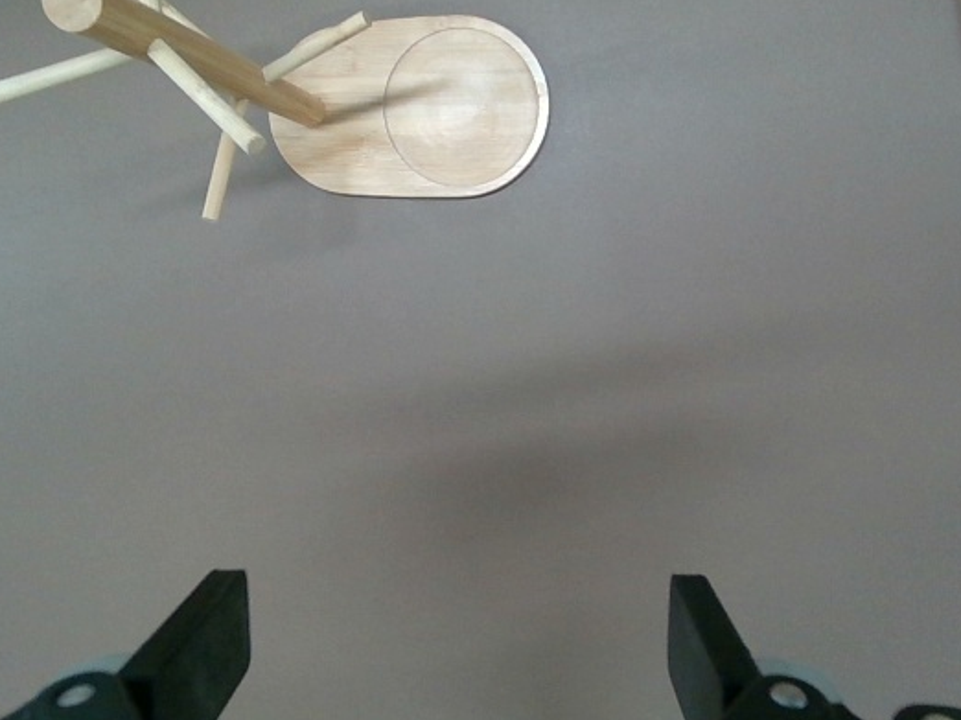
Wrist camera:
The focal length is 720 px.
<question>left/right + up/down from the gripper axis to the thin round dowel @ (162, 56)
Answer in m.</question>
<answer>Left 0.141 metres / up 0.163 metres.</answer>
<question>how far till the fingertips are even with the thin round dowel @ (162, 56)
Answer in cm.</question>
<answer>16.1 centimetres.</answer>
